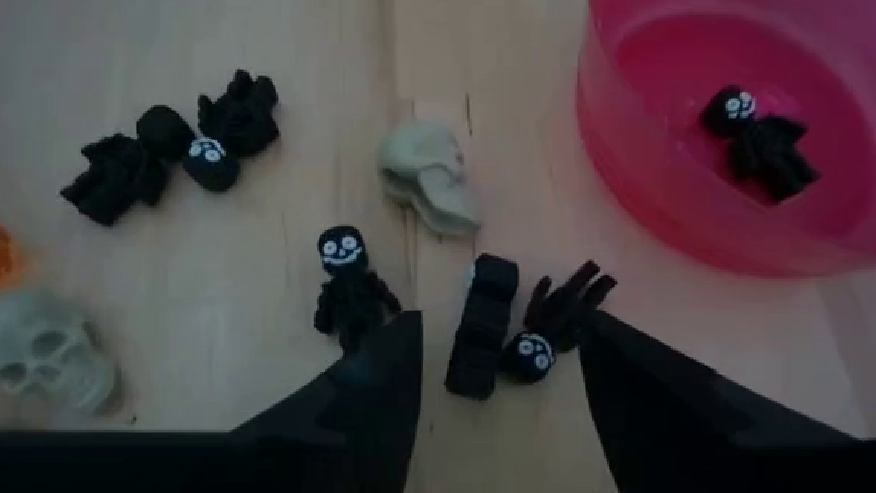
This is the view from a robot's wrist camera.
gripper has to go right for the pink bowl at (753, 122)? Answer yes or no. Yes
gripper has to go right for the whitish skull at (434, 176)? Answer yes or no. No
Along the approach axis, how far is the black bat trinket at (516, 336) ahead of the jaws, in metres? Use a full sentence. Counting only the direction the gripper points, the black bat trinket at (516, 336) is ahead of the jaw tips by 0.013 metres.
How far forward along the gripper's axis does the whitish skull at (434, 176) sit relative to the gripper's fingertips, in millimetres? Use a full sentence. The whitish skull at (434, 176) lies ahead of the gripper tips, along the gripper axis, by 28 millimetres.
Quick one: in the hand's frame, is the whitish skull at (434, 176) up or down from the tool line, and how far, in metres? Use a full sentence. For the arm to point straight at the whitish skull at (434, 176), its up/down shift in the gripper's own frame is 0.028 metres up.
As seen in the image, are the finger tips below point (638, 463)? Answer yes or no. No.
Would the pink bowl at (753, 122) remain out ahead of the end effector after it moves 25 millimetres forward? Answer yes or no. Yes
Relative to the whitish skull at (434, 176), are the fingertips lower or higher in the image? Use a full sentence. The fingertips are lower in the image.
